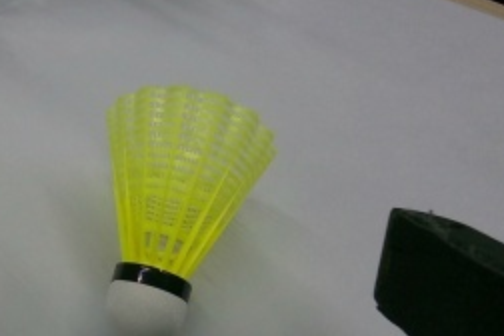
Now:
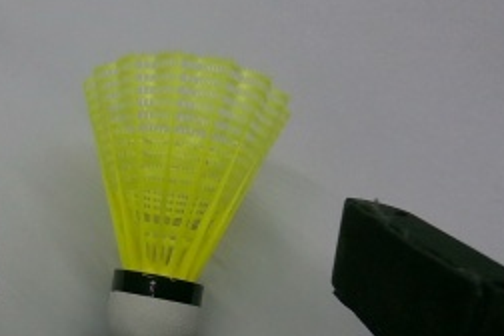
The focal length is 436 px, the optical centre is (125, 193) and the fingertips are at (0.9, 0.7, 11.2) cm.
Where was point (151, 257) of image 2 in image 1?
[148, 252]
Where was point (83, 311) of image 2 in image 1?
[81, 304]
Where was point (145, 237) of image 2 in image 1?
[144, 235]
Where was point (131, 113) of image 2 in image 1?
[142, 132]
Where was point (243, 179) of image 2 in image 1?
[231, 196]
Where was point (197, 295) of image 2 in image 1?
[186, 291]
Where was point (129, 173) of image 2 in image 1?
[136, 181]
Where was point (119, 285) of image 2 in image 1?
[118, 275]
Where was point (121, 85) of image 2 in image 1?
[136, 110]
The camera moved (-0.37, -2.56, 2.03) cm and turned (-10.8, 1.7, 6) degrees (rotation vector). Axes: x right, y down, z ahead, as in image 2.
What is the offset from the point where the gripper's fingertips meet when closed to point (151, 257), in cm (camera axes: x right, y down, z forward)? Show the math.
Match in image 1: (148, 252)
Lens distortion: small
Without the rotation = (148, 252) rotated by (10.8, -1.7, -6) degrees = (137, 168)
Shift in y = 168 - 257 = -89 px
Pixels from centre = 168 - 193 = -25 px
Depth = (focal length * move down - pixels from centre * move ahead) / shift = (436 * (-2.56) - (-25) * 2.03) / (-89) = (-1116.16 - (-50.75)) / (-89) = -1065.41 / (-89) = 12.0 cm
Right of the camera = (x - centre x) * depth / focal length = (151 - 125) * 12.0 / 436 = 0.7 cm
Down from the camera = (y - centre y) * depth / focal length = (257 - 193) * 12.0 / 436 = 1.8 cm
From the fingertips = (right, down, depth) - fingertips = (0.7, 1.8, 12.0) - (0.9, 0.7, 11.2) = (-0.2, 1.1, 0.8) cm
Between the fingers? maybe
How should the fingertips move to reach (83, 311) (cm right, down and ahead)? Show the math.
Match in image 1: (81, 304)
Lens distortion: small
Without the rotation = (81, 304) rotated by (10.8, -1.7, -6) degrees = (77, 224)
Shift in y = 224 - 311 = -87 px
Pixels from centre = 224 - 193 = 31 px
Depth = (focal length * move down - pixels from centre * move ahead) / shift = (436 * (-2.56) - 31 * 2.03) / (-87) = (-1116.16 - 62.93) / (-87) = -1179.09 / (-87) = 13.6 cm
Right of the camera = (x - centre x) * depth / focal length = (83 - 125) * 13.6 / 436 = -1.3 cm
Down from the camera = (y - centre y) * depth / focal length = (311 - 193) * 13.6 / 436 = 3.7 cm
From the fingertips = (right, down, depth) - fingertips = (-1.3, 3.7, 13.6) - (0.9, 0.7, 11.2) = (-2.2, 3.0, 2.4) cm
Between the fingers? no
